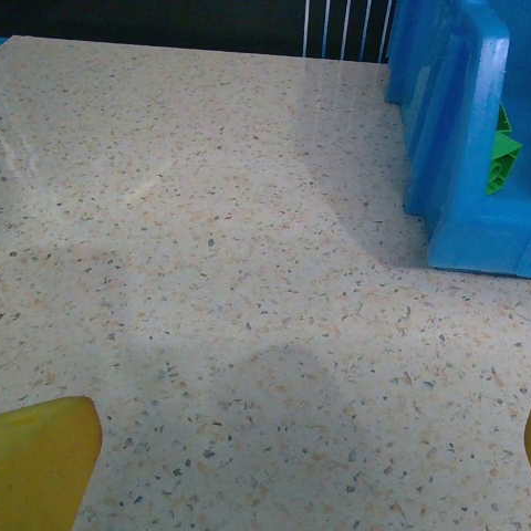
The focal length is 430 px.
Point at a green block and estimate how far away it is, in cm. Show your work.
Position in the image: (507, 149)
Opposite edges: (499, 189), (509, 138)
Size in pixels = √((509 − 499)² + (189 − 138)²) = 52 px
Actual size ≈ 3.2 cm
Depth = focal length × actual size ÷ size in pixels = 430 × 3.2 ÷ 52 = 26.5 cm
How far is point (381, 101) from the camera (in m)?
0.350
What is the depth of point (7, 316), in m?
0.191
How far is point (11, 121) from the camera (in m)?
0.295
